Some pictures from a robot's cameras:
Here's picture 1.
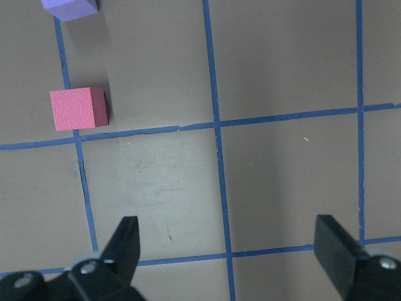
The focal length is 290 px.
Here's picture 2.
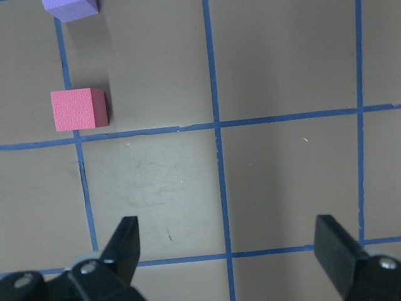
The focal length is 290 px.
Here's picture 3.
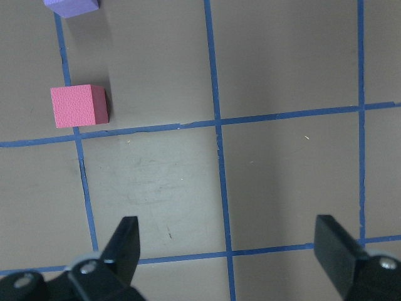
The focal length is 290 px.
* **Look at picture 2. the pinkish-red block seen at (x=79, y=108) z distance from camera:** 432 millimeters
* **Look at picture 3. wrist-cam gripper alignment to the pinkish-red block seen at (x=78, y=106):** Left: 205 millimeters and up: 43 millimeters
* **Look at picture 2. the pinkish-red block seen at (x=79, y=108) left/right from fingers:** Left: 204 millimeters
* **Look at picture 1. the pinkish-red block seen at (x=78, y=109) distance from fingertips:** 351 millimeters
